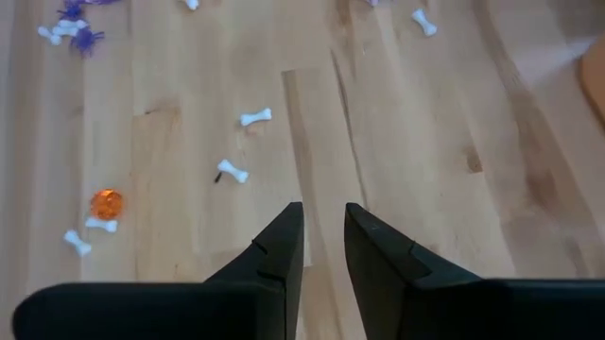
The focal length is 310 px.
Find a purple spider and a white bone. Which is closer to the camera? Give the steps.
Purple spider: at (87, 38), depth ≈ 28.5 cm
White bone: at (225, 166), depth ≈ 23.7 cm
Compare the depths: 23.7 < 28.5
Answer: white bone
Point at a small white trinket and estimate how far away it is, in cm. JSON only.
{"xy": [82, 246], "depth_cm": 23.4}
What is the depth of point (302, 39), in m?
0.259
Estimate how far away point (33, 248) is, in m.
0.242
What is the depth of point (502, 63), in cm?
23.4
